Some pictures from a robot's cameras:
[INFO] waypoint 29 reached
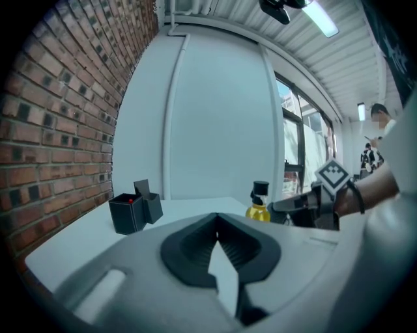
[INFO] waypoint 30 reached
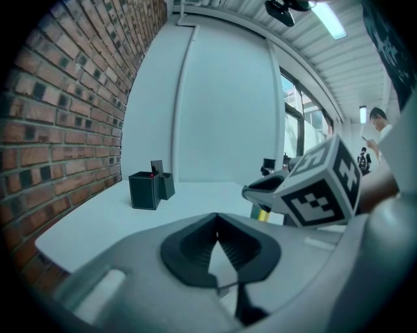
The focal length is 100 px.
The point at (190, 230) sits 6.6 centimeters from the camera.
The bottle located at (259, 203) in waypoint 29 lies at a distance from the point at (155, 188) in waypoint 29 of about 58.5 centimeters.
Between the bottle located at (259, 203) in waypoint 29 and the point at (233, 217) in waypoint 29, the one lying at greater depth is the bottle located at (259, 203) in waypoint 29.
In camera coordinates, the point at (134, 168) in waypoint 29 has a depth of 52.0 centimeters.
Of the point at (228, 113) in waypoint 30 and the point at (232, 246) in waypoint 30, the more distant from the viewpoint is the point at (228, 113) in waypoint 30.
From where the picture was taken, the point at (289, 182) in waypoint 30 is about 9.0 centimeters away.
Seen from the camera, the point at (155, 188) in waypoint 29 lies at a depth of 55.3 centimeters.
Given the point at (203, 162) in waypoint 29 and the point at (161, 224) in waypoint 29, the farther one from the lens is the point at (203, 162) in waypoint 29.
